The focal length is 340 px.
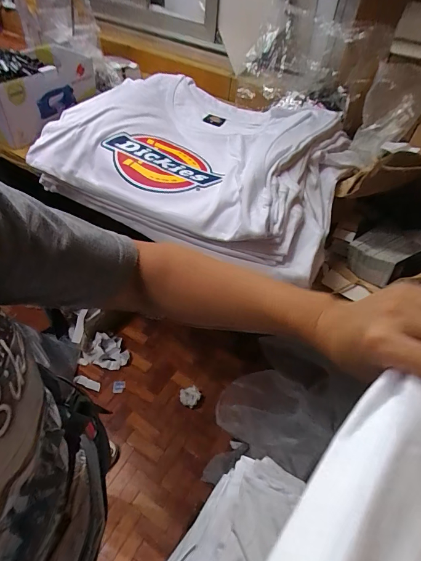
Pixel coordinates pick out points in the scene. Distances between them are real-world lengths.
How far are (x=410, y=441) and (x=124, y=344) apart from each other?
139.5 centimetres

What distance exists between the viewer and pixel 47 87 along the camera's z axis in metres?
0.773

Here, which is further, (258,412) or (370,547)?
(258,412)

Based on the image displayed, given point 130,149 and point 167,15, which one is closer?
point 130,149

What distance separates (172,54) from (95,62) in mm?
383

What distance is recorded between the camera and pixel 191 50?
3.686 feet

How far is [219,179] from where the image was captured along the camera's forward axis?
1.895 feet

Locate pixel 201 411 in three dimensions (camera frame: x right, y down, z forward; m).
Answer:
(-0.033, 0.478, 1.253)

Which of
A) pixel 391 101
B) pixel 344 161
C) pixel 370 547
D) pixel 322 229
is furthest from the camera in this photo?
pixel 391 101

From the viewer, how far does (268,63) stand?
910mm

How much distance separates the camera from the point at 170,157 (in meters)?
0.621

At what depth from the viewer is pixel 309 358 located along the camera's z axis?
102.1 centimetres

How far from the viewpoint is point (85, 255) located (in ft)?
0.878

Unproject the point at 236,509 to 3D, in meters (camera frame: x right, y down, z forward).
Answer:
(0.047, 0.409, 0.611)

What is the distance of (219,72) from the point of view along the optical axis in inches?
41.19

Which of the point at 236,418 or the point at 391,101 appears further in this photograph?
the point at 236,418

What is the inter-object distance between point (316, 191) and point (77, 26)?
0.867 metres

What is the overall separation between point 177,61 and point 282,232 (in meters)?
0.957

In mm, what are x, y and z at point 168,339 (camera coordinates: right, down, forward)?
(-174, 242, 1410)

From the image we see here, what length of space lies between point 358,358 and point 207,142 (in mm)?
550

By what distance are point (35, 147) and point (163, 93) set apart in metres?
0.293

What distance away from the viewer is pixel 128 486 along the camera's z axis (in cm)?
109.9

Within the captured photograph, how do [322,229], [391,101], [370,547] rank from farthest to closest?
[391,101], [322,229], [370,547]
